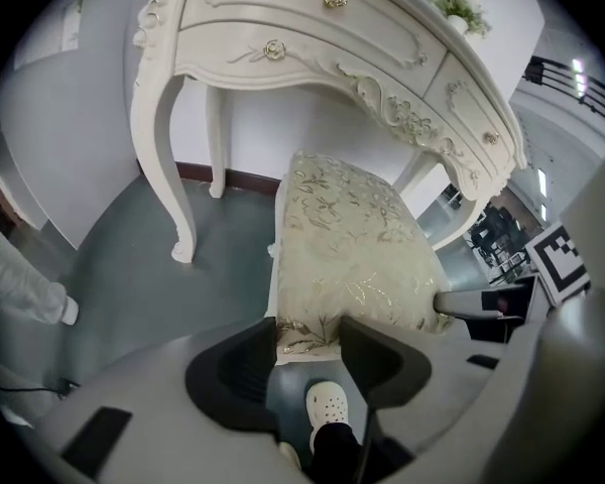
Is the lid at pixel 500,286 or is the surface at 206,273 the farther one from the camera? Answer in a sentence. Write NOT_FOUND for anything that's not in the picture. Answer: NOT_FOUND
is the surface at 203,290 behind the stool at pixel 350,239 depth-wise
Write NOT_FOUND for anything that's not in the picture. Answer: yes
